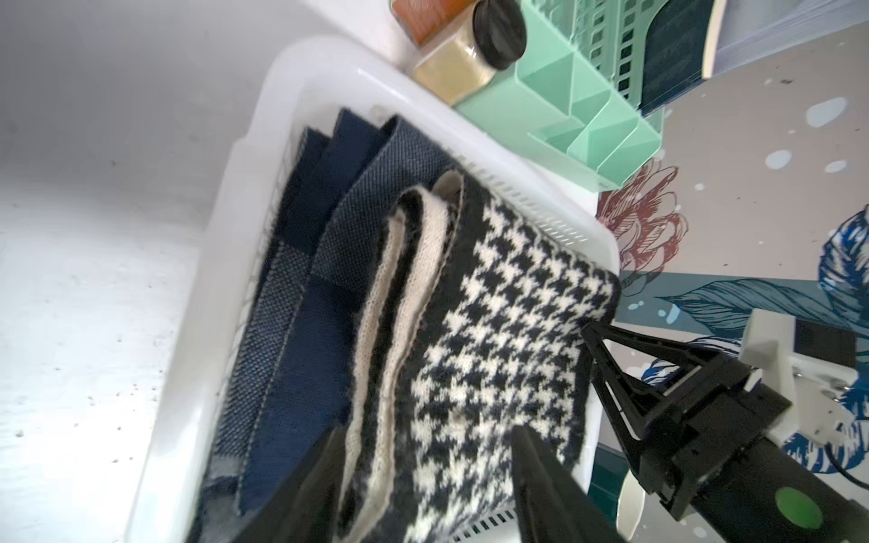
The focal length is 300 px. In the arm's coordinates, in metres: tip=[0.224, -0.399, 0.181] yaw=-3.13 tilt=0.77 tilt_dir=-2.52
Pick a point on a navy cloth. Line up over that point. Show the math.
Navy cloth: pixel (330, 235)
Spot straight below the gripper: (347, 373)
Gap right in the picture ≈ 0.002 m
Gap up in the picture ≈ 0.062 m
Picture right, in the arm's axes = (cos(yaw), sin(yaw)) = (cos(-3.13), sin(-3.13)) = (-1.000, -0.012)
Picture up, in the arm's axes = (-sin(yaw), cos(yaw)) = (0.012, -1.000)
Move = gap right × picture right + gap up × picture up = 0.002 × (-1.000, -0.012) + 0.062 × (0.012, -1.000) = (-0.001, -0.062) m
Target = tip + move = (0.224, -0.399) + (-0.001, -0.062) = (0.223, -0.461) m
Length of the move = √((-0.001)² + (-0.062)²) = 0.062 m
Already lined up (within 0.02 m)? 0.062 ≥ 0.02, so no
